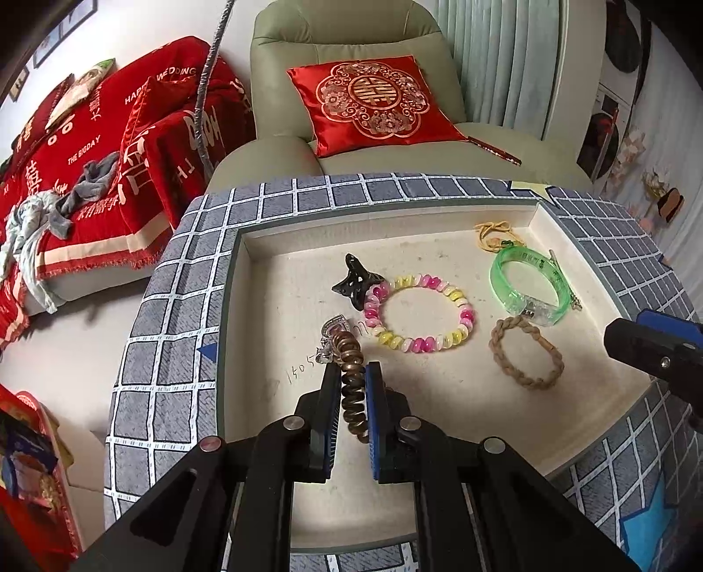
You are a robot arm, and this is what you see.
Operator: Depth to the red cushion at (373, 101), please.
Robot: Roughly 567 mm.
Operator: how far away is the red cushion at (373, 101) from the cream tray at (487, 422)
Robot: Roughly 733 mm.
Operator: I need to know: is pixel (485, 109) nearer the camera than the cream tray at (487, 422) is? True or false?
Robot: False.
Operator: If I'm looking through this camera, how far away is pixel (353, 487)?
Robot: Roughly 117 mm.
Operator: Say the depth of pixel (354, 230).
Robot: Roughly 215 mm.
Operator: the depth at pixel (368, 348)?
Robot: Roughly 165 mm.
